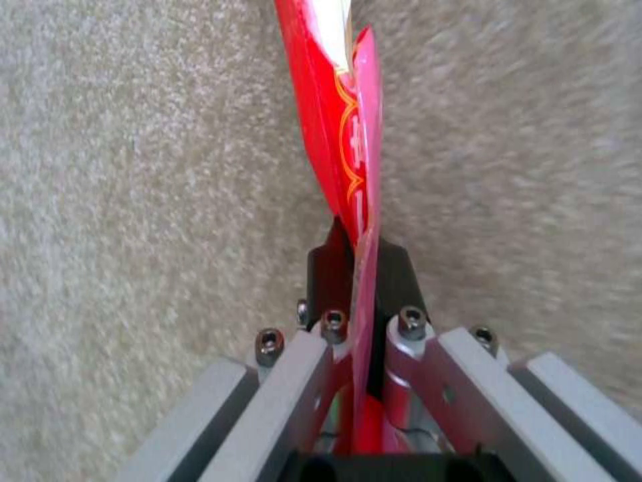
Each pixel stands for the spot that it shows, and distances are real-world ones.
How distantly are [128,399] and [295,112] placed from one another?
0.163 metres

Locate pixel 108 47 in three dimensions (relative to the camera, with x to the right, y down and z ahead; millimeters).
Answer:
(-129, -88, 195)

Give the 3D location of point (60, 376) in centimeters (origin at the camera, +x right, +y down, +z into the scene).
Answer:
(-17.8, 7.0, 21.9)

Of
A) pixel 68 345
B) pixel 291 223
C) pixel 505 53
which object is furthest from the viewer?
pixel 68 345

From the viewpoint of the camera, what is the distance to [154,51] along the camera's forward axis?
0.182 metres

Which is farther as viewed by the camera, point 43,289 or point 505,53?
point 43,289

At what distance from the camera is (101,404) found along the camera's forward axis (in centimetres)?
20.4

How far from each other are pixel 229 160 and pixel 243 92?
0.085ft

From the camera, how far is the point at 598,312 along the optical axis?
0.108 meters

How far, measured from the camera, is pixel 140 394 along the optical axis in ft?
0.627

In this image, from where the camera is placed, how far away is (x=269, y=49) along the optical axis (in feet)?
0.506

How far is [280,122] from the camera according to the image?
6.00 inches

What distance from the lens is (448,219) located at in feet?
0.412

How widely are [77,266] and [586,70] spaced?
27.5 cm

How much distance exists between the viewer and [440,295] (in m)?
0.128

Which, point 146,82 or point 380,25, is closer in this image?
point 380,25

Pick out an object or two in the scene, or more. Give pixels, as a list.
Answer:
- red snack packet (342, 122)

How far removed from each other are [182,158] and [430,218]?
130 mm
